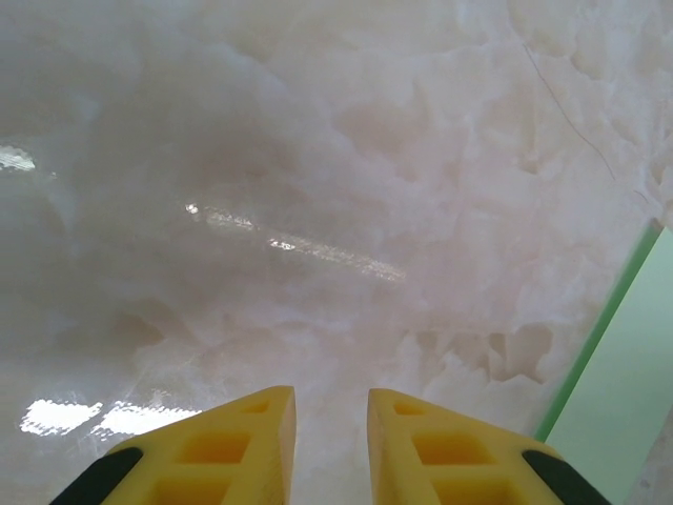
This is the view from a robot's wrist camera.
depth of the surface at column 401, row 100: 12.7 cm.
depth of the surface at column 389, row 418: 7.5 cm.
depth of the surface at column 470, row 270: 15.3 cm.
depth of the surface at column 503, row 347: 17.0 cm.
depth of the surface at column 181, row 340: 11.4 cm.
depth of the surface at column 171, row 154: 10.3 cm.
